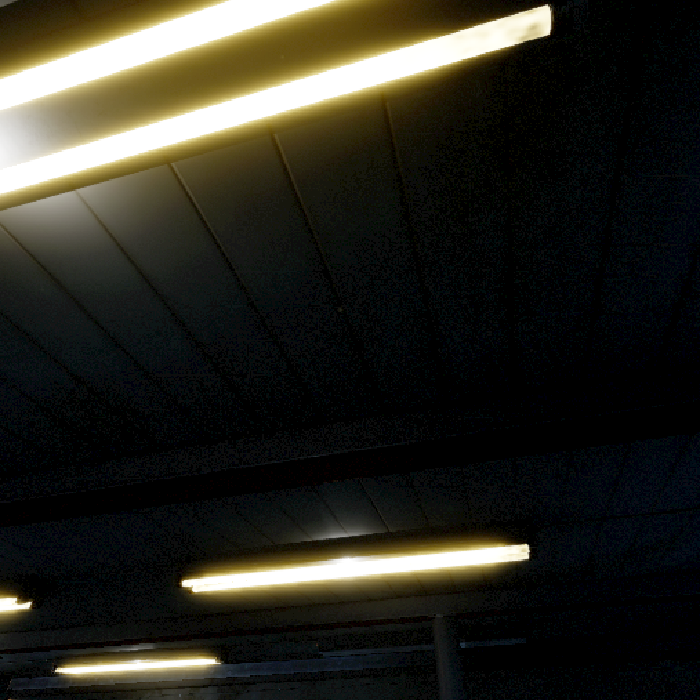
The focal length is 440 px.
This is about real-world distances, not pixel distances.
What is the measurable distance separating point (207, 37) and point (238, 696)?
10.4 m

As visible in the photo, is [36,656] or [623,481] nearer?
[623,481]

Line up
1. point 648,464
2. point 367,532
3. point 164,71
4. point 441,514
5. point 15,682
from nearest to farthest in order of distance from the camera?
point 164,71 → point 648,464 → point 441,514 → point 367,532 → point 15,682

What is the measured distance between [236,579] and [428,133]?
12.5 ft

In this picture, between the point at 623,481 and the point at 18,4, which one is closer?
the point at 18,4

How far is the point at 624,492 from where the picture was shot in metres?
3.07

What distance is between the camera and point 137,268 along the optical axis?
162cm

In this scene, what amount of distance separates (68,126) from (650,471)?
136 inches

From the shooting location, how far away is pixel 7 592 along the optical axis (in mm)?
4374

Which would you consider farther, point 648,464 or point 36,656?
point 36,656

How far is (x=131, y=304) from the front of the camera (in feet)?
5.76

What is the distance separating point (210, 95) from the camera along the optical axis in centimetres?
107

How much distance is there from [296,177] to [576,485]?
109 inches

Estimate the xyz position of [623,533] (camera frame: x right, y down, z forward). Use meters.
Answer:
(2.28, 1.52, 3.67)

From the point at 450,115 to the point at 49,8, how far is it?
102 centimetres

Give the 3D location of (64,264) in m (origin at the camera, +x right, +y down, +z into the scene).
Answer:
(-1.03, -0.31, 1.61)

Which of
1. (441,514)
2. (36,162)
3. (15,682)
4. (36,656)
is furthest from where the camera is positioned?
(15,682)

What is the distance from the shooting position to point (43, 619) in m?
5.71

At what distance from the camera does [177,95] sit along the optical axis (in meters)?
1.08

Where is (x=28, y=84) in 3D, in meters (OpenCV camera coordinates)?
(-0.71, -0.59, 0.98)

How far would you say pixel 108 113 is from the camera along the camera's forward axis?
3.64 ft

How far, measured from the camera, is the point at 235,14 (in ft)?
2.87

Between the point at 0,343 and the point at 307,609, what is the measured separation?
468cm
